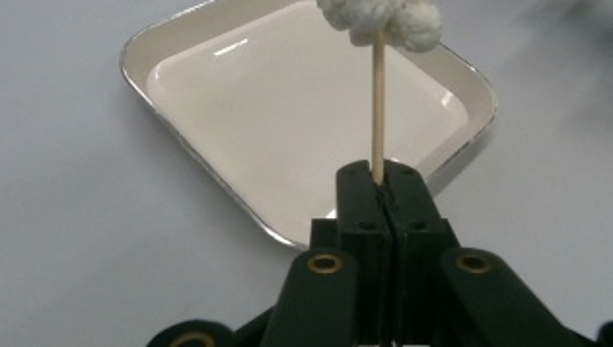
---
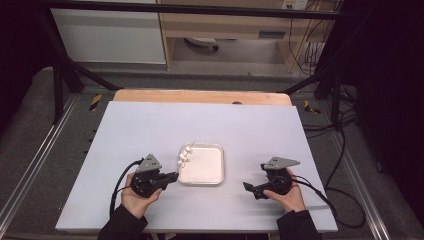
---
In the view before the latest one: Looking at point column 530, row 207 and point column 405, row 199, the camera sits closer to point column 405, row 199.
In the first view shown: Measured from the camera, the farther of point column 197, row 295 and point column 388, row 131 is point column 388, row 131.
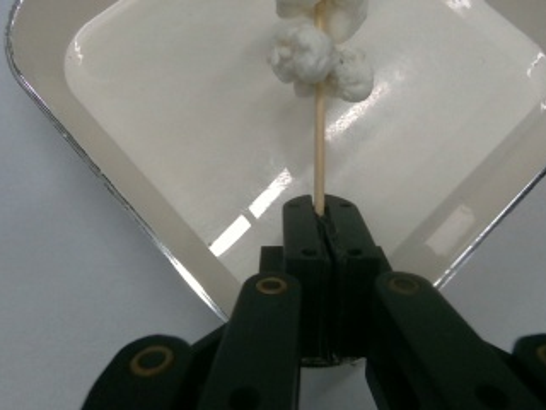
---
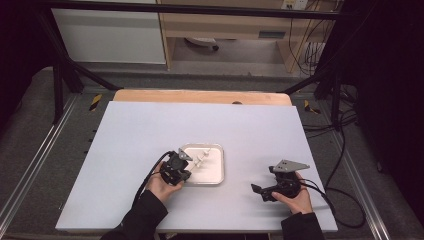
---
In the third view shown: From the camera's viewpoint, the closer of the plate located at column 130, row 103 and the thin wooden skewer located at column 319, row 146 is the thin wooden skewer.
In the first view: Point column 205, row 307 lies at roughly 16.0 centimeters from the camera.
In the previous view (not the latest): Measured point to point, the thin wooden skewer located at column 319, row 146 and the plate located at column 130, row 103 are 6.9 centimeters apart.
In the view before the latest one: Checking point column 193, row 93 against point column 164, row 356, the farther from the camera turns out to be point column 193, row 93.
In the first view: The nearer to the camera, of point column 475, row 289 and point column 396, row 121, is point column 475, row 289.
